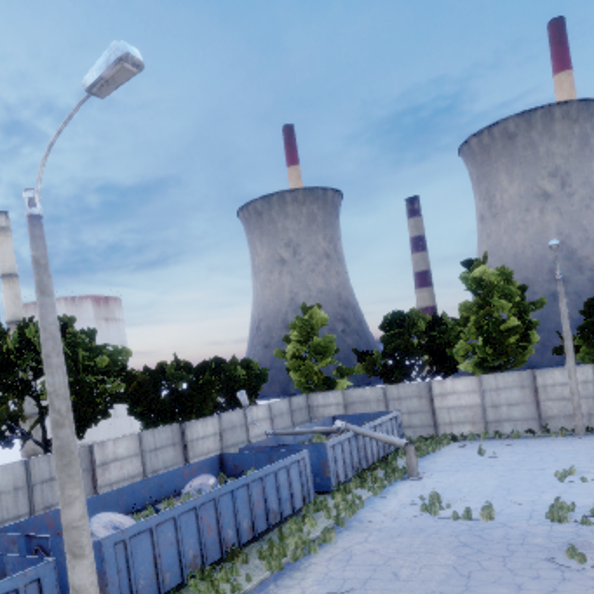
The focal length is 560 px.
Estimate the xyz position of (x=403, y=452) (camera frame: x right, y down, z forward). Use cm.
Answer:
(580, 887, 3122)

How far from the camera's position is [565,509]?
59.0 feet

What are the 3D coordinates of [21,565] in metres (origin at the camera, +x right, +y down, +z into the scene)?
(-6.04, 5.90, 10.85)

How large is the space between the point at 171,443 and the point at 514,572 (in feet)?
53.2

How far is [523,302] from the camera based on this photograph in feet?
117

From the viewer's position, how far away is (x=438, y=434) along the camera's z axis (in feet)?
117

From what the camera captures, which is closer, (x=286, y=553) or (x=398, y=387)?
(x=286, y=553)

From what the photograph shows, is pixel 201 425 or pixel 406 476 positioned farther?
pixel 201 425

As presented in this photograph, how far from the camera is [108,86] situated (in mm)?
8101

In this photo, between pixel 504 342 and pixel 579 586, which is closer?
pixel 579 586

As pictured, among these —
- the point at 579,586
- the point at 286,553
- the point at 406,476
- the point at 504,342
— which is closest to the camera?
the point at 579,586

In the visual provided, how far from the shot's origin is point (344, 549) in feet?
53.3

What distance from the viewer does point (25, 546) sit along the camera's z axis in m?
12.7

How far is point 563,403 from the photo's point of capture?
109ft

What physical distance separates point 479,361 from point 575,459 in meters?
11.7

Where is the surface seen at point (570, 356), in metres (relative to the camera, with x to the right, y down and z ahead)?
(14.46, 3.54, 32.11)

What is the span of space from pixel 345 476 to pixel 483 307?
16947 mm

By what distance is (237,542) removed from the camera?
654 inches

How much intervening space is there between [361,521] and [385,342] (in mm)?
22270

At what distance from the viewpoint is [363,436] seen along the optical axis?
2655cm

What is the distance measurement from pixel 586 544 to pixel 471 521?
3.69m

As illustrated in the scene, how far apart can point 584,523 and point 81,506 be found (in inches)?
584

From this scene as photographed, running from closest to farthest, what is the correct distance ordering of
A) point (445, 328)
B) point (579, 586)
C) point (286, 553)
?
point (579, 586) < point (286, 553) < point (445, 328)
